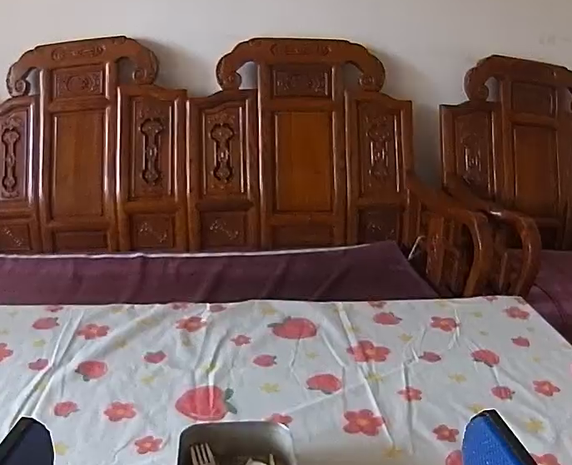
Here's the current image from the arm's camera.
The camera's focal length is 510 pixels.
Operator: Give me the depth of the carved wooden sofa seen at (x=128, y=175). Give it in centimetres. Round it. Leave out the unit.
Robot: 152
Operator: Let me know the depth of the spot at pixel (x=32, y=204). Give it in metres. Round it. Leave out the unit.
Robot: 1.50
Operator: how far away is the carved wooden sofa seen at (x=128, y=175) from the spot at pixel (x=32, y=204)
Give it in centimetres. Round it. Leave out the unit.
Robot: 34
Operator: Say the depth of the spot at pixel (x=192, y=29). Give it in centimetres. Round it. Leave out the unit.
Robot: 151
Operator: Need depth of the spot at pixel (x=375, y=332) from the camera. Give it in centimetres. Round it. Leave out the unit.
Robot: 85
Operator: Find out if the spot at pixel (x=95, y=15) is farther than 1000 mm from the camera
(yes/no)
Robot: Yes
